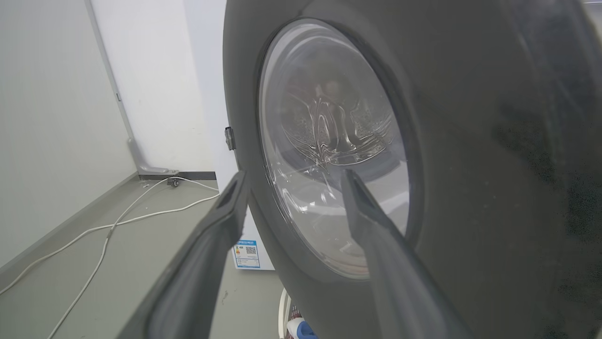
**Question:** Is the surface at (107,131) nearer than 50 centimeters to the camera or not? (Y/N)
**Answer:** N

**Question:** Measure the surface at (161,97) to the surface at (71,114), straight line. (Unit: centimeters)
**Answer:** approx 34.1 centimeters

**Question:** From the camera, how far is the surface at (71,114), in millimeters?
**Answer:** Depth: 867 millimeters.

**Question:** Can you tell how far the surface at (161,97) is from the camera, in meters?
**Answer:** About 1.070 meters from the camera.

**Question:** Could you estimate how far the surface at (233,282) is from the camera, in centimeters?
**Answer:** Somewhere near 67.9 centimeters.

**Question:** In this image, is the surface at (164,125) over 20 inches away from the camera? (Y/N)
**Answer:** Y

